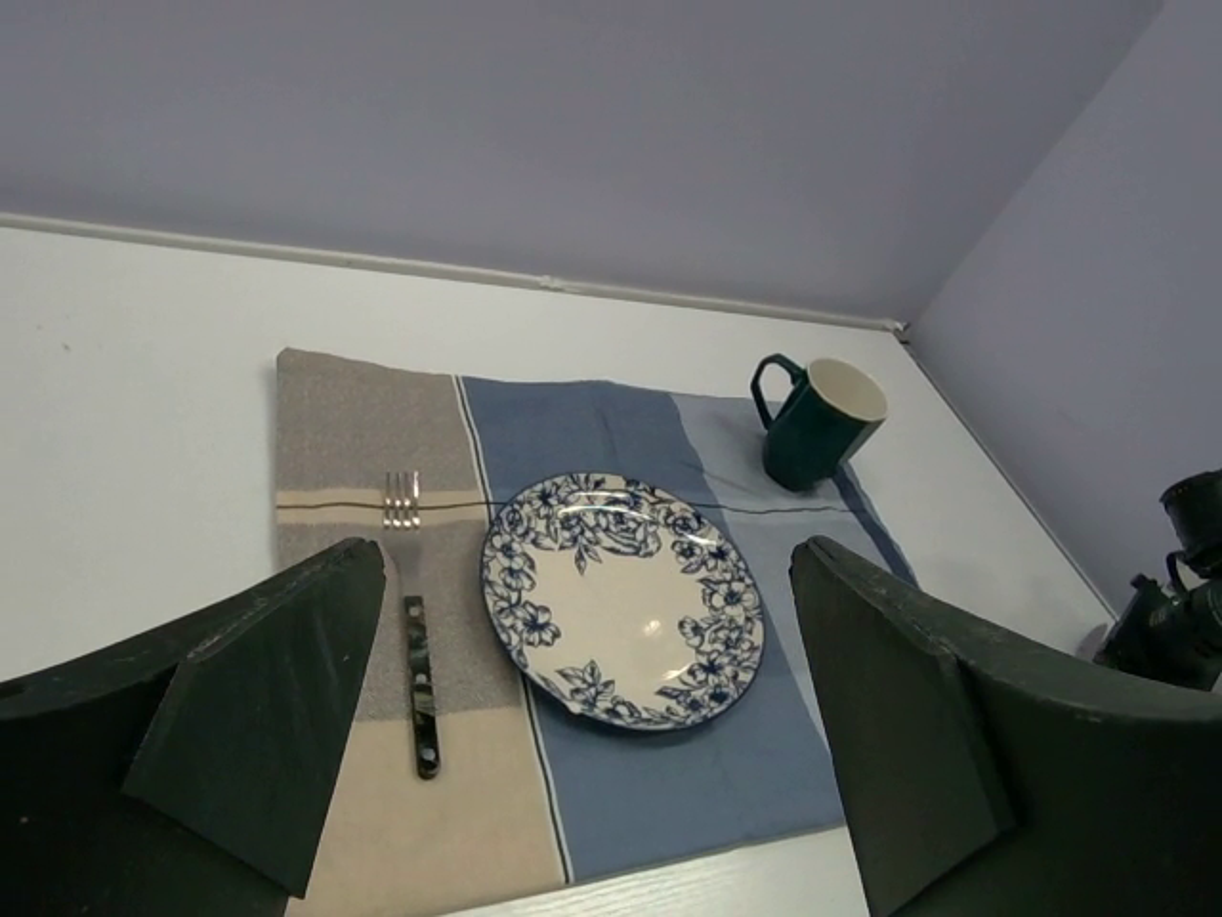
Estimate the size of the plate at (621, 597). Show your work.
Actual size ≈ 21.3 cm
Opposite edges: (517, 497), (728, 707)
Apparent size = √((728 - 517)² + (707 - 497)²) = 298 px
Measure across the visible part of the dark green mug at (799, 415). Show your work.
Actual size ≈ 11.0 cm
Opposite edges: (764, 451), (850, 364)
Apparent size = √((850 - 764)² + (451 - 364)²) = 122 px
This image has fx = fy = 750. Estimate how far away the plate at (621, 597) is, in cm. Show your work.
Depth = focal length · actual size / apparent size = 750 · 21.3 / 298 = 53.6 cm
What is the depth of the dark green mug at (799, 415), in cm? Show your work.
Depth = focal length · actual size / apparent size = 750 · 11.0 / 122 = 67.6 cm
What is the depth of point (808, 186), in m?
0.836
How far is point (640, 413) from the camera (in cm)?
69.8
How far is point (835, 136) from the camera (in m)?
0.797
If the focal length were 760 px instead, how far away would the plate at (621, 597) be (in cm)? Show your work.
Depth = focal length · actual size / apparent size = 760 · 21.3 / 298 = 54.3 cm
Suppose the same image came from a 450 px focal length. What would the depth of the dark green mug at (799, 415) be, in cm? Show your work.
Depth = focal length · actual size / apparent size = 450 · 11.0 / 122 = 40.6 cm
